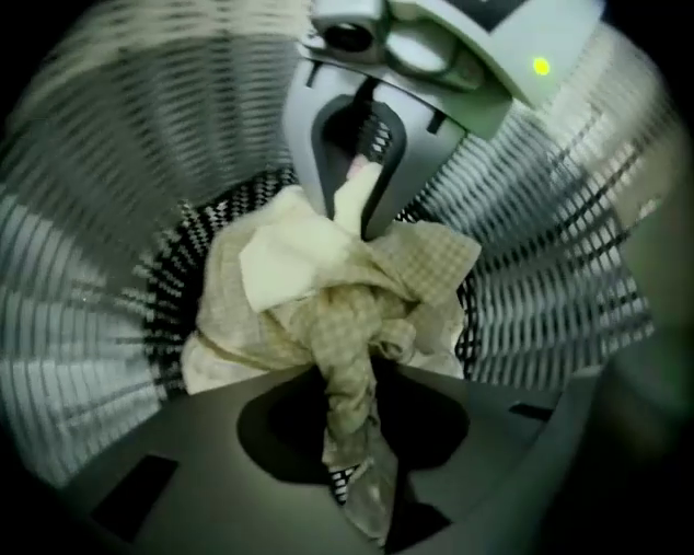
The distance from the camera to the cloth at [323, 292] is 4.0 inches.
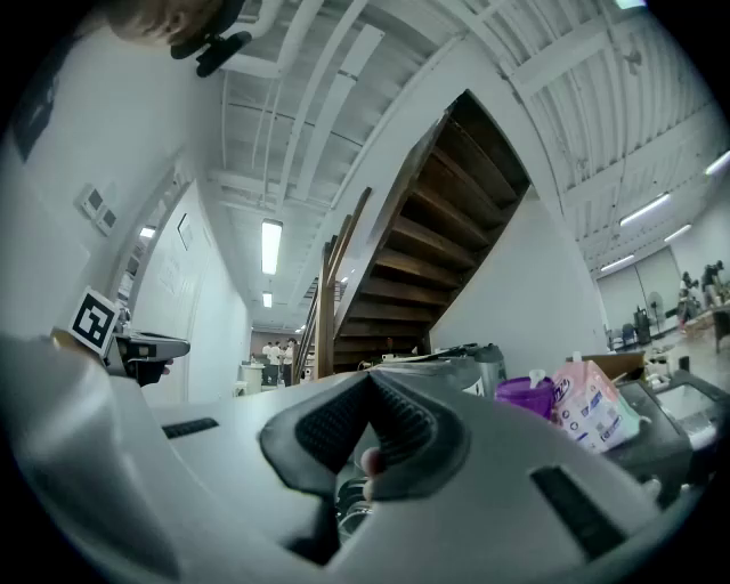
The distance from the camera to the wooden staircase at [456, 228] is 53.0 inches.
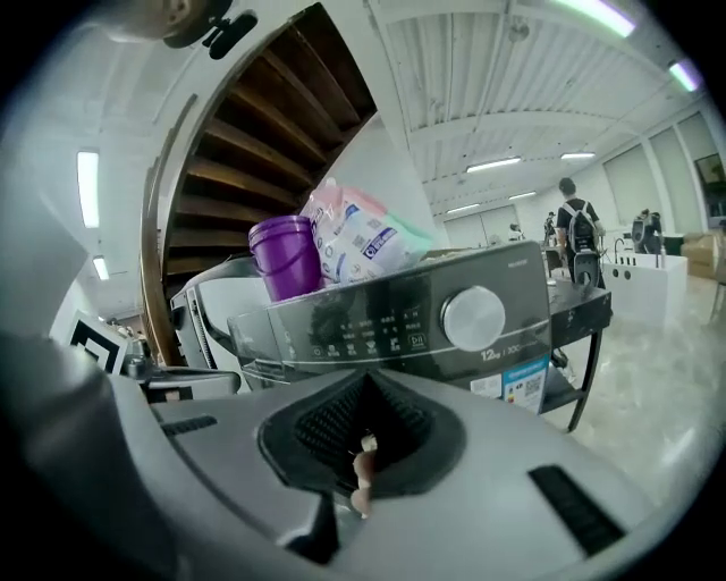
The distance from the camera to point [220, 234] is 47.8 inches.
